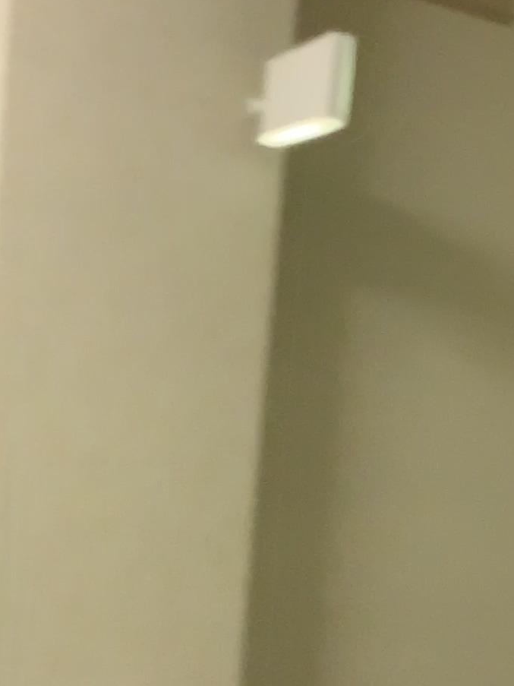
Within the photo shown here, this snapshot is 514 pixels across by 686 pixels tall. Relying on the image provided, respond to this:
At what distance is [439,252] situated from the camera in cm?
397

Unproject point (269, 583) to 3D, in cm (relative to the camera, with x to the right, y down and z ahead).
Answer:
(4, 72, 366)

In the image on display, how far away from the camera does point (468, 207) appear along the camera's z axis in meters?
4.03

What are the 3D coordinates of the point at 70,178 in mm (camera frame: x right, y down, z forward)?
(-444, -388, 3004)

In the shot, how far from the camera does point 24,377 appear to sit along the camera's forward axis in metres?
2.96

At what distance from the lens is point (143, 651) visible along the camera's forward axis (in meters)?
3.11

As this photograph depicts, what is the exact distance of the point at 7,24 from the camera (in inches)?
116

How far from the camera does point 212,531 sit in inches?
126

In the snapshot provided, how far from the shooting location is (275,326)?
12.0 ft

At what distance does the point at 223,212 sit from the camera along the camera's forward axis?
3221 mm

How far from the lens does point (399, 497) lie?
390 centimetres
